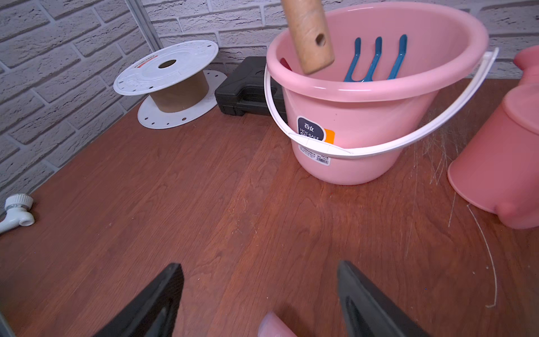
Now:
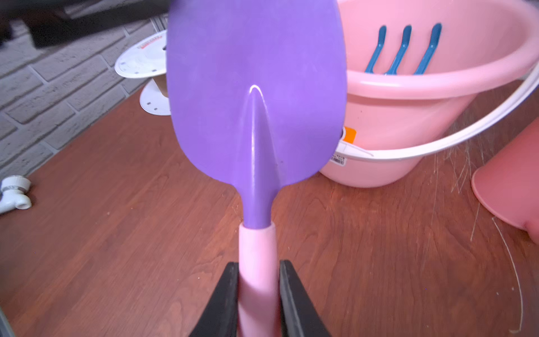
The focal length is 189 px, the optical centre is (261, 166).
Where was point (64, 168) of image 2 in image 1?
[66, 185]
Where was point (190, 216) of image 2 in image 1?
[189, 221]
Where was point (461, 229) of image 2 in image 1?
[440, 217]
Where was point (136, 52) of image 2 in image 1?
[134, 71]
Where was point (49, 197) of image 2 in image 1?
[52, 213]
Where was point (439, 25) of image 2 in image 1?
[404, 36]
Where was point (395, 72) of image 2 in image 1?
[371, 78]
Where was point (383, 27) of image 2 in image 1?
[358, 39]
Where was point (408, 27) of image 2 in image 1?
[379, 38]
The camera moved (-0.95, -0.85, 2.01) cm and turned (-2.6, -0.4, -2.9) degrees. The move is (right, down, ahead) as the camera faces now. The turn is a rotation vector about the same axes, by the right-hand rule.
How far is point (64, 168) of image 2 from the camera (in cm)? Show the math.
Match in image 1: (66, 185)
Lens distortion: small
With the camera's turn undone = (66, 185) rotated by (2.6, 0.4, 2.9) degrees = (69, 167)
Parallax in x = 69 - 64 = 5 px, too small to triangulate
Estimated depth: about 44.5 cm
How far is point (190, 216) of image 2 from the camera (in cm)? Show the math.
Match in image 1: (189, 221)
Lens distortion: small
With the camera's turn undone = (189, 221) rotated by (2.6, 0.4, 2.9) degrees = (189, 208)
Parallax in y = 208 - 216 = -8 px, too small to triangulate
Estimated depth: about 31.1 cm
